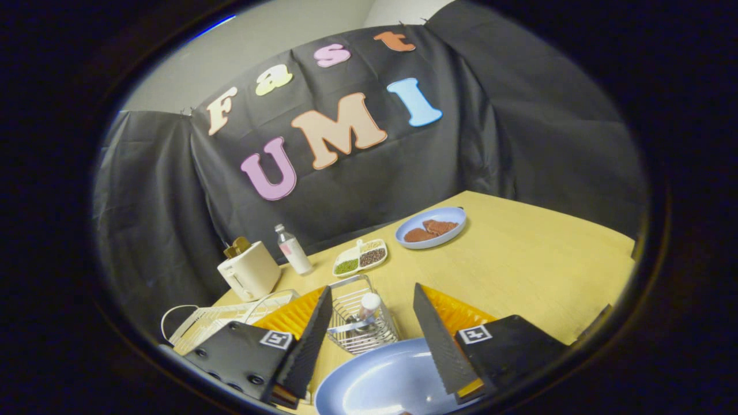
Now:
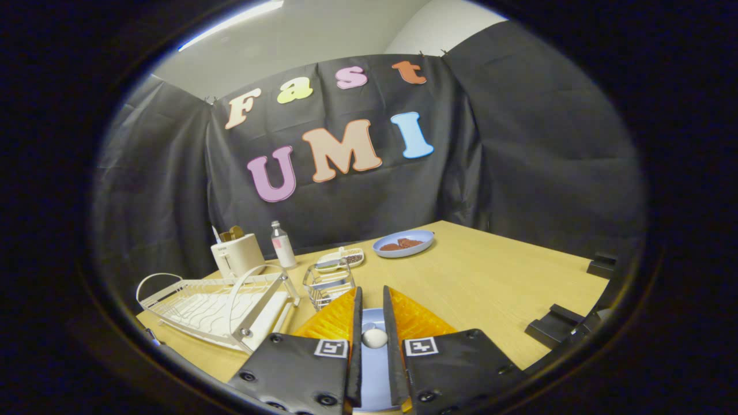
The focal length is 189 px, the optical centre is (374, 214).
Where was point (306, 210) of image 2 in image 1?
[313, 201]
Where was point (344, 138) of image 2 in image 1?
[339, 116]
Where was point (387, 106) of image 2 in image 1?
[379, 76]
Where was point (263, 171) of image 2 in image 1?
[258, 169]
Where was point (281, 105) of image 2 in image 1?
[262, 97]
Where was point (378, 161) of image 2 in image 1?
[383, 135]
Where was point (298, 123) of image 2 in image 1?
[284, 111]
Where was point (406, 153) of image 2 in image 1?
[412, 121]
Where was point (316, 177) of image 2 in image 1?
[316, 164]
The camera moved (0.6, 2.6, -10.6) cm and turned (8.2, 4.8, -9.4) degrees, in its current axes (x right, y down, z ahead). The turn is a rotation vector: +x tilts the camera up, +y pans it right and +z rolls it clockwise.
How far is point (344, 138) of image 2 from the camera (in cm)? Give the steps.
In image 1: (339, 116)
Lens distortion: too large to triangulate
Estimated depth ≈ 91.9 cm
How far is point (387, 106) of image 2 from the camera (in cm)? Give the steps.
In image 1: (379, 76)
Lens distortion: too large to triangulate
Estimated depth ≈ 90.6 cm
